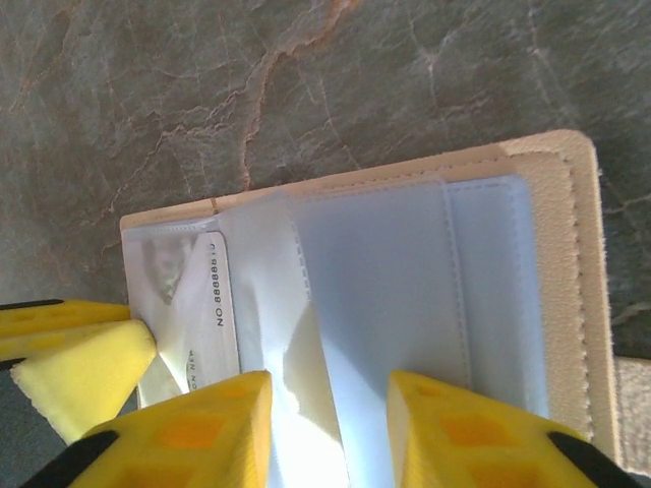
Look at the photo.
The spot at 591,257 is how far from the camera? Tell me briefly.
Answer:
In this image, the depth of the spot at 591,257 is roughly 70mm.
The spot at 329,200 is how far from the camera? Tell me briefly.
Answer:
In this image, the depth of the spot at 329,200 is roughly 95mm.
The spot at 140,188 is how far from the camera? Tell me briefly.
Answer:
In this image, the depth of the spot at 140,188 is roughly 152mm.
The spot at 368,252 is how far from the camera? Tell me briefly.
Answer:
In this image, the depth of the spot at 368,252 is roughly 90mm.
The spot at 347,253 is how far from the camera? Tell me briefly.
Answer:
In this image, the depth of the spot at 347,253 is roughly 94mm.
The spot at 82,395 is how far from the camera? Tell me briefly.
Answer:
In this image, the depth of the spot at 82,395 is roughly 115mm.
